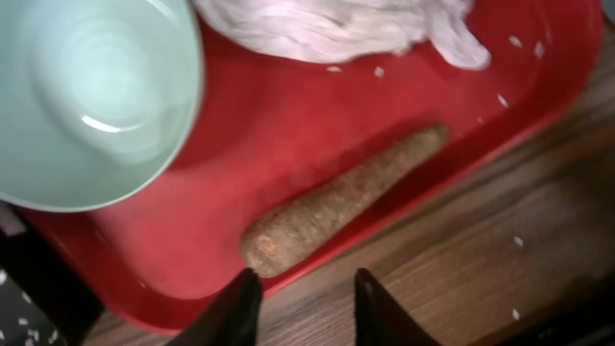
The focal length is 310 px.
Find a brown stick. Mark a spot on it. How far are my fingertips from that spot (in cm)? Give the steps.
Where the fingertips would meet: pixel (304, 284), depth ~ 9.5 cm
Brown stick: pixel (291, 231), depth ~ 15.0 cm
Forward = object depth - fingertip depth = 15.0 - 9.5 = 5.5 cm
Right of the fingertips ~ -0.7 cm
Down from the fingertips ~ -0.6 cm
Total distance = sqrt(forward**2 + right**2 + down**2) = sqrt(5.5**2 + (-0.7)**2 + (-0.6)**2) = 5.6 cm
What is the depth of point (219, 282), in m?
0.189
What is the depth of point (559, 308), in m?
0.201
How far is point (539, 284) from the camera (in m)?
0.197
